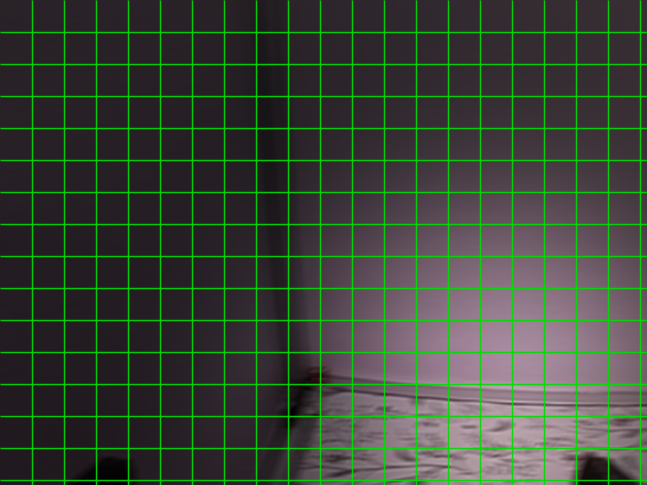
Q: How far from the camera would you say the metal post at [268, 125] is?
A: It's roughly 53.1 centimetres from the lens.
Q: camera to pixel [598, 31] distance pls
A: Looks like 43.0 centimetres.
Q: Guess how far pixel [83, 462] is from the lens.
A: I'd estimate 28.8 centimetres.
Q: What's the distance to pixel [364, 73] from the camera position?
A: 50.4 centimetres, roughly.
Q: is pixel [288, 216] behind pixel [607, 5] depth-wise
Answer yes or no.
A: yes
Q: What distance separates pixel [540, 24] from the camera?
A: The depth is 44.2 centimetres.
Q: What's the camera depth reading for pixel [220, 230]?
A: Roughly 47.9 centimetres.
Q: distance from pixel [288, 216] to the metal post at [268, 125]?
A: Close to 10.6 centimetres.
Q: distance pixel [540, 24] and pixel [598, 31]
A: approx 5.8 centimetres
